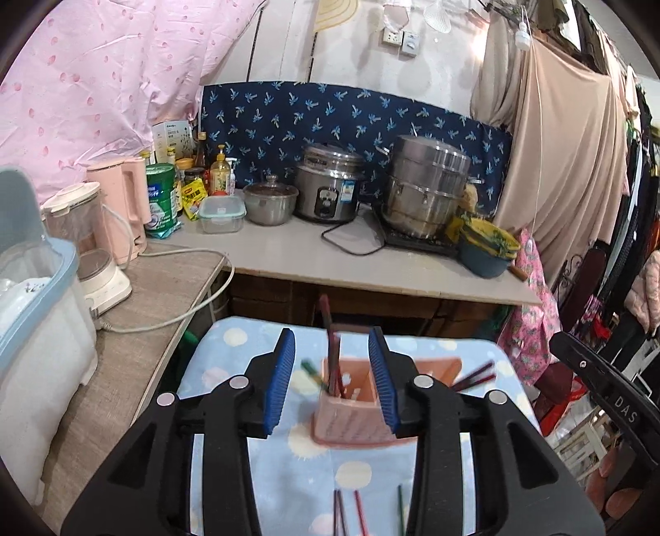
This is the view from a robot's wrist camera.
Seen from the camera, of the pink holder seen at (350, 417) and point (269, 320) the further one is point (269, 320).
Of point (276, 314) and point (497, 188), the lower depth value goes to point (276, 314).
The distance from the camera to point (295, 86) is 84.0 centimetres.
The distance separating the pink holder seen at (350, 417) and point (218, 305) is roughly 65.4 centimetres.
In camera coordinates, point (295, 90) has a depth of 85.0 centimetres.
